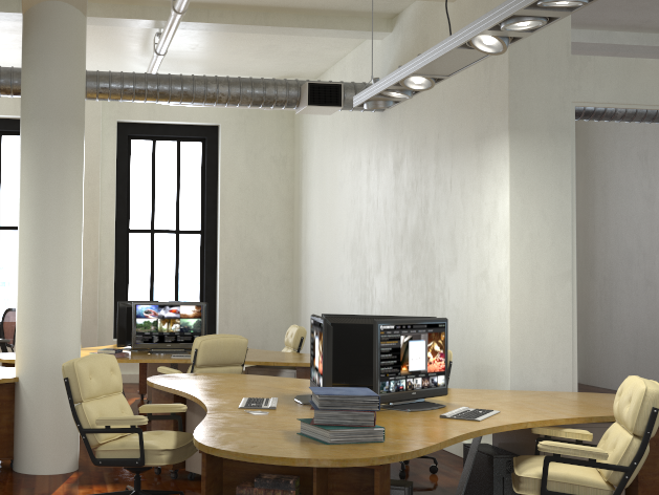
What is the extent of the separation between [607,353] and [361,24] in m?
7.19

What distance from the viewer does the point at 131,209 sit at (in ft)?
70.0

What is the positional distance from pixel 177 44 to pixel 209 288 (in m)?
4.29

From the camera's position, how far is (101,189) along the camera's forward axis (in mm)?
13614

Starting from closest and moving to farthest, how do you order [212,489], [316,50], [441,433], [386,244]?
[212,489]
[441,433]
[386,244]
[316,50]

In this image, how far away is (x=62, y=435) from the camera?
7.02m

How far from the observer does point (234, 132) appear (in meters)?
14.2

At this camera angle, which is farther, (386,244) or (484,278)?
(386,244)

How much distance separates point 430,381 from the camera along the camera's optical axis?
6100mm

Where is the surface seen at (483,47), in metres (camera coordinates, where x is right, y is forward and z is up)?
(0.87, 5.55, 1.15)

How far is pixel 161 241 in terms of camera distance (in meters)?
21.7

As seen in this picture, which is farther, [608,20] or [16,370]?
[608,20]

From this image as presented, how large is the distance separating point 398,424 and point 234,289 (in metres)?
9.12

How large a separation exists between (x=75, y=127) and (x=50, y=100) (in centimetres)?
29

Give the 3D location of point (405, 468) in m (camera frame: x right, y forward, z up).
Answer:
(0.61, 7.86, -1.82)

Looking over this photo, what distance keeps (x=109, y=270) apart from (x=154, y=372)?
118 inches

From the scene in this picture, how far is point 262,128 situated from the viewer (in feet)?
47.1

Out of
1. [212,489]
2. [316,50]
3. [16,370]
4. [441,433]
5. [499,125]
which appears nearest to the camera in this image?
[212,489]

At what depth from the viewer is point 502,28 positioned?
5138 mm

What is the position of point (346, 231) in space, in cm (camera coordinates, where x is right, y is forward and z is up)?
(20, 1190, 21)

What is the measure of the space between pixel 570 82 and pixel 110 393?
15.0 feet

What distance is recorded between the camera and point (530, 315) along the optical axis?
7837 mm

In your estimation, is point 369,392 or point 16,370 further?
point 16,370
